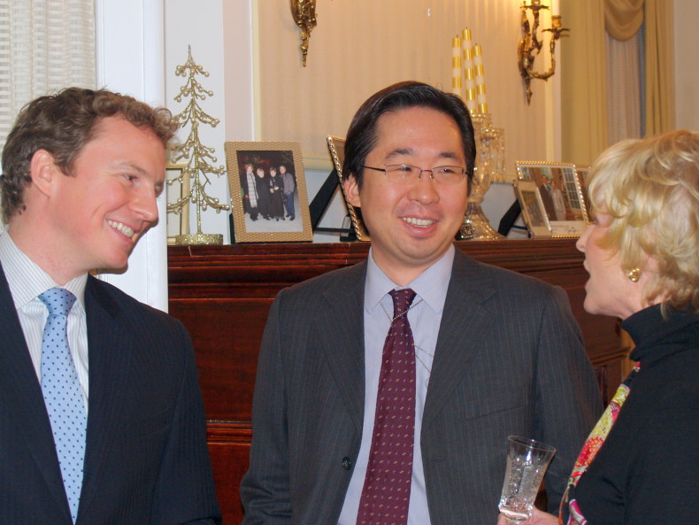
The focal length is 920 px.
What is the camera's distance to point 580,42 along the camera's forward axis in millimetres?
6424

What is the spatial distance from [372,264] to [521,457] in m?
0.68

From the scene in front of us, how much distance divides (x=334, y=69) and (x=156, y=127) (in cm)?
206

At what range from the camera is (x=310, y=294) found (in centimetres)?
216

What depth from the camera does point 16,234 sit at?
6.20ft

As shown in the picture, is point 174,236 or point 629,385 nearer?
point 629,385

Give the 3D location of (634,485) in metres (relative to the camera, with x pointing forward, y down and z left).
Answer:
(1.32, 0.32, -0.41)

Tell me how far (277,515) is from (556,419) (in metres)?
0.65

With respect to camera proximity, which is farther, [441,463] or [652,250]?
[441,463]

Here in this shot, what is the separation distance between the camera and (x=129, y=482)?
1.84 meters

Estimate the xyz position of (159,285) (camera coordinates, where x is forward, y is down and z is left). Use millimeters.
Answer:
(2384, 60, 493)

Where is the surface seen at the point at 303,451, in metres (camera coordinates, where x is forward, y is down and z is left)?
(2.00, 0.41, 0.10)

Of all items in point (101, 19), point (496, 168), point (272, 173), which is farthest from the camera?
point (496, 168)

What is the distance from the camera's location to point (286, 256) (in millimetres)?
2524

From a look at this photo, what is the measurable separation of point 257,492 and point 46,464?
1.73 feet

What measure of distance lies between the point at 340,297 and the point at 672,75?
719 centimetres

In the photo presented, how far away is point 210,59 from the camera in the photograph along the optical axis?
3289 mm

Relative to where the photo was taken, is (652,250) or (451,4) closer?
(652,250)

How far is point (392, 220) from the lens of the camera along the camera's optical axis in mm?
2032

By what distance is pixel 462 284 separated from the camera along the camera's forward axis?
2.03 meters

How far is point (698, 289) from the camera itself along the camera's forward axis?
144 cm

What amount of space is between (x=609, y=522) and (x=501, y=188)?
3965 mm

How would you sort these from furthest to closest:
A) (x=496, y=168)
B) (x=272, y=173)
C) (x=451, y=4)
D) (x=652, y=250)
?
(x=451, y=4) → (x=496, y=168) → (x=272, y=173) → (x=652, y=250)
